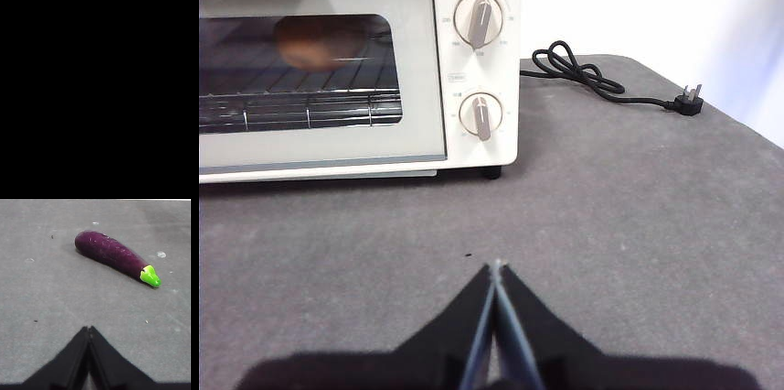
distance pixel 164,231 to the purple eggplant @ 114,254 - 20.1 cm
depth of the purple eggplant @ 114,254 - 38.8 cm
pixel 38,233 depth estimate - 50.2 cm
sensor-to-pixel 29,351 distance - 26.2 cm
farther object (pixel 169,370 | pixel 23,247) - pixel 23,247
